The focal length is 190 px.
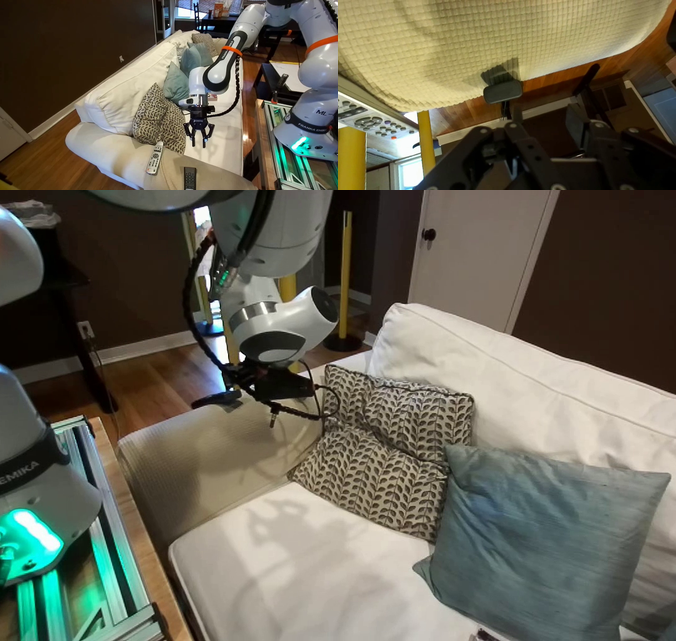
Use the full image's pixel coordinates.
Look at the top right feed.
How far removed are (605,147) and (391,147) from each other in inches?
103.53

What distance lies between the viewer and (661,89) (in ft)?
11.549

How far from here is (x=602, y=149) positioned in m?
0.094

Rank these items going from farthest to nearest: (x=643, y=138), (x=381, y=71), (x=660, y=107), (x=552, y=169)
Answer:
(x=660, y=107) > (x=381, y=71) > (x=643, y=138) > (x=552, y=169)

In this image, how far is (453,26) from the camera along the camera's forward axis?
197mm

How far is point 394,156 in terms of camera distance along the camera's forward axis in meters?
2.548

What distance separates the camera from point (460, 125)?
7.432ft

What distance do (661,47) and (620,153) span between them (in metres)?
2.552

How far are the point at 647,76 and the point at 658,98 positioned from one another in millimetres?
882

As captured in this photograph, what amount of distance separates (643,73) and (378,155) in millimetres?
3568

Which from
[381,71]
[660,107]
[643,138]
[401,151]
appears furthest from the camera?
[660,107]

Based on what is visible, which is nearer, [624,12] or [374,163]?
[624,12]

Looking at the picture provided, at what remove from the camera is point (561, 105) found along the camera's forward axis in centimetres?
254.5

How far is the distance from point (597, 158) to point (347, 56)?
238mm

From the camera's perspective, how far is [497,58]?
0.247 metres

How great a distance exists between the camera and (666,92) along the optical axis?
3293 millimetres

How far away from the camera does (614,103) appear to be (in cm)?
251.9

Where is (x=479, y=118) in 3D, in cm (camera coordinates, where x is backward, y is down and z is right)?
(-226.8, 26.4, -33.8)

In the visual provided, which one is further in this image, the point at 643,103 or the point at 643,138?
the point at 643,103

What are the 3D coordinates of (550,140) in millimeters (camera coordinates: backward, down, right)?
(-2343, 544, 507)

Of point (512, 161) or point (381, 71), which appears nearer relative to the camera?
point (512, 161)

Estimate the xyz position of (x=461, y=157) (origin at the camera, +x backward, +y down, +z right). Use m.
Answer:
(-0.094, 0.030, -0.023)

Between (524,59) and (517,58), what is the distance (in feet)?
0.038
